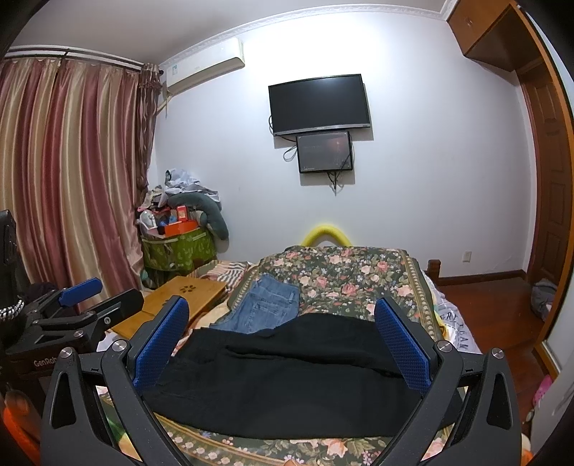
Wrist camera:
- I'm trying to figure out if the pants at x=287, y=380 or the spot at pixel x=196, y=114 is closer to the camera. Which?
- the pants at x=287, y=380
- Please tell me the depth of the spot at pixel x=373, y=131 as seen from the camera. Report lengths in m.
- 1.41 meters
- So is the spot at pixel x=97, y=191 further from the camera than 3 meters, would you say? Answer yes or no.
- no
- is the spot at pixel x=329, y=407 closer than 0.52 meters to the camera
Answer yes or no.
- yes
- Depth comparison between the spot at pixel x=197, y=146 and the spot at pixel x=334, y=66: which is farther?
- the spot at pixel x=197, y=146
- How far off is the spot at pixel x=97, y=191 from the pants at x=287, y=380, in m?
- 1.88 meters
